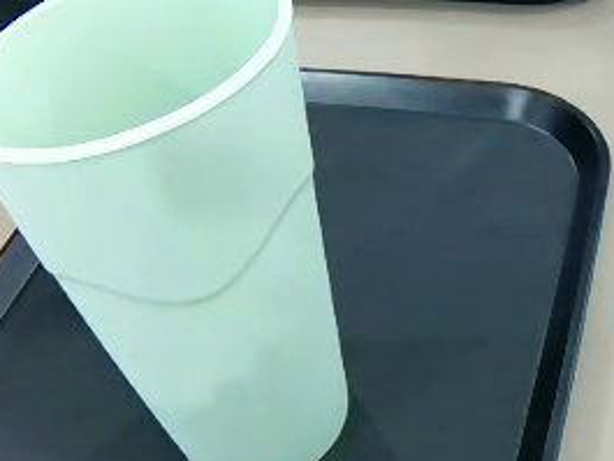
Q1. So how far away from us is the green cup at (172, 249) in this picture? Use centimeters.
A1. 19.0 cm

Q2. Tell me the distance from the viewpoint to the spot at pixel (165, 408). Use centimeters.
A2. 25.6 cm

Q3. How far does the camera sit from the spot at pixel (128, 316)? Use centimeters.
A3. 21.0 cm

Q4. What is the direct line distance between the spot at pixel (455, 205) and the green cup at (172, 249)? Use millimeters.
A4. 202 mm

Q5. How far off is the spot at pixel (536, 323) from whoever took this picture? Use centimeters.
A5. 31.3 cm

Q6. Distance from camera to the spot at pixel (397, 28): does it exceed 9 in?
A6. Yes

